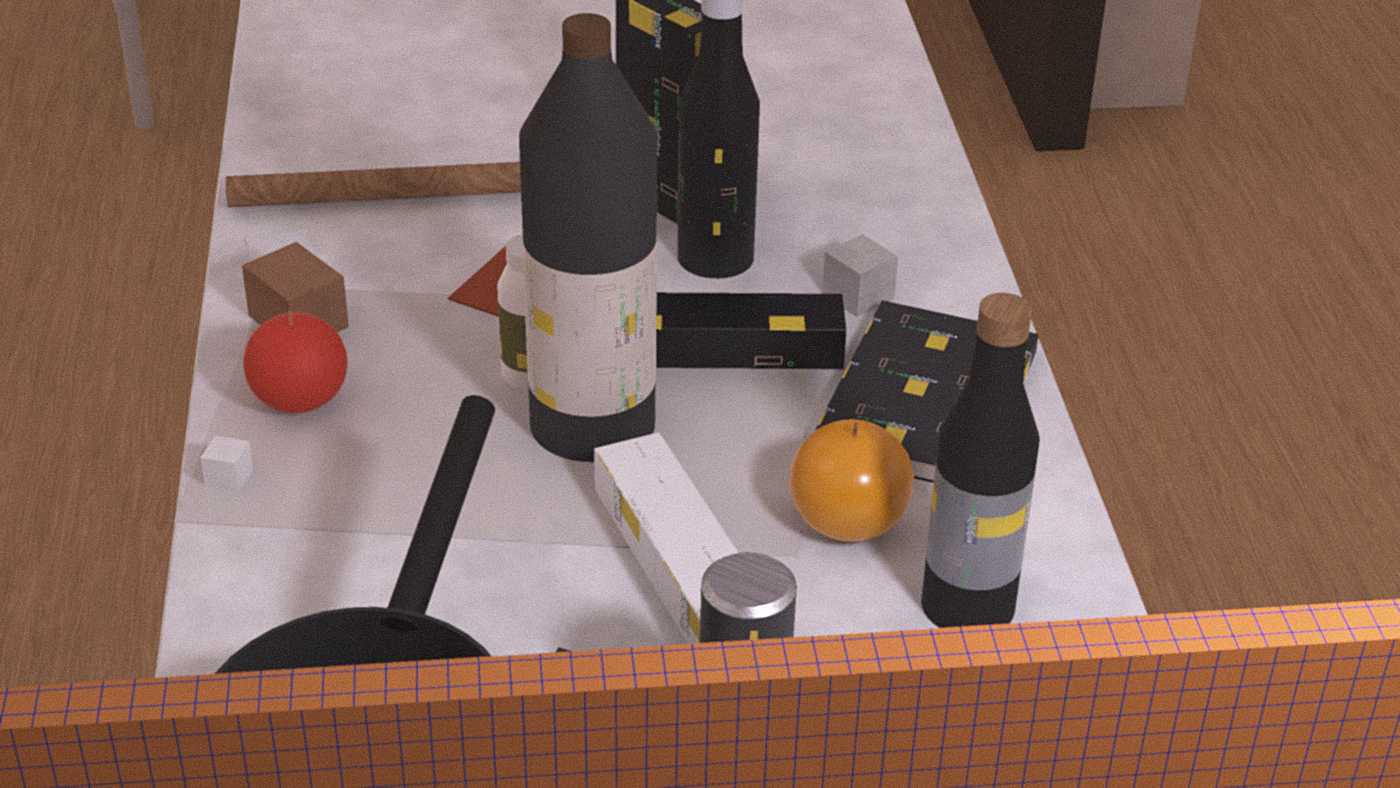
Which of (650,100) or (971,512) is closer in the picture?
(971,512)

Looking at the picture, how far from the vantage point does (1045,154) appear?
3235 mm

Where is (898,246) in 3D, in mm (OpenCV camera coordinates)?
(156, -116, 1708)

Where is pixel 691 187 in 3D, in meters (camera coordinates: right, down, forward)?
(-0.006, -0.155, 1.626)

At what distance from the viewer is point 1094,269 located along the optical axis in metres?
2.994

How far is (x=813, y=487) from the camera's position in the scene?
4.551 feet

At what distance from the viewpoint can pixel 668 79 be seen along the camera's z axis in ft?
5.433

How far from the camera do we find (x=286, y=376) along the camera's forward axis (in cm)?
148.1

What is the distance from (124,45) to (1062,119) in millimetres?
1379

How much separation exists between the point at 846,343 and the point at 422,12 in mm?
627

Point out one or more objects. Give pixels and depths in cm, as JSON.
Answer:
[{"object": "box", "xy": [750, 330], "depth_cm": 155.3}, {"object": "bottle", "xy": [589, 251], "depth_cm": 138.1}]

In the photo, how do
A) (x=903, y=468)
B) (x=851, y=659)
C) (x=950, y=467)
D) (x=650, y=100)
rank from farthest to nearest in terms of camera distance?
(x=650, y=100) > (x=903, y=468) > (x=950, y=467) > (x=851, y=659)

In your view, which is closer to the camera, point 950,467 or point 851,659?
point 851,659

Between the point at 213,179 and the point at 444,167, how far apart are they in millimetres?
1489

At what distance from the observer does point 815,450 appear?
1.394 metres

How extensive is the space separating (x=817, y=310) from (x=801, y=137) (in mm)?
309

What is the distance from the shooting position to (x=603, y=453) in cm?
143.6

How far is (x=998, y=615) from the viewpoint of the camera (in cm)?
135.2
